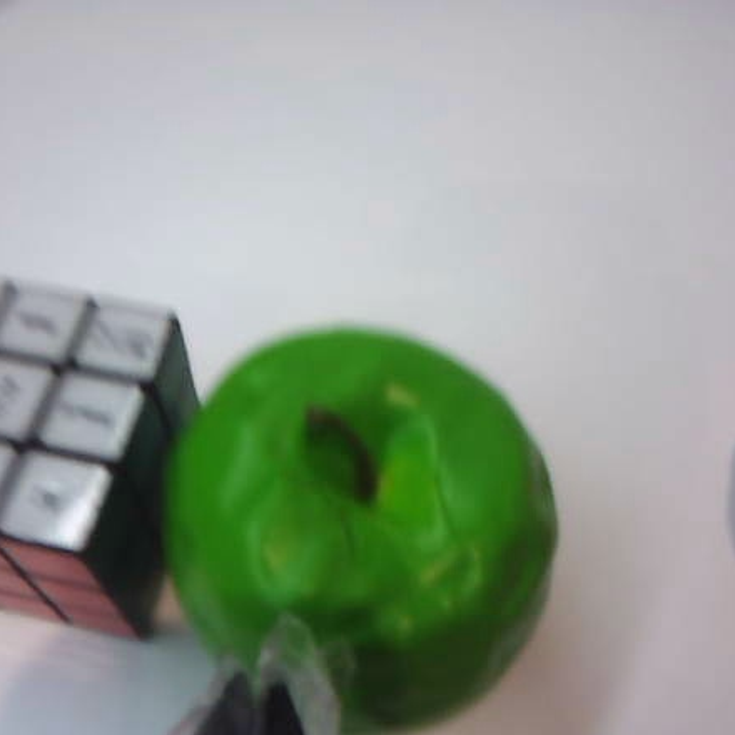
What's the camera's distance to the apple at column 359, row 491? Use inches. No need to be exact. About 5 inches
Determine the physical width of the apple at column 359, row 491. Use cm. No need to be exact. About 7 centimeters
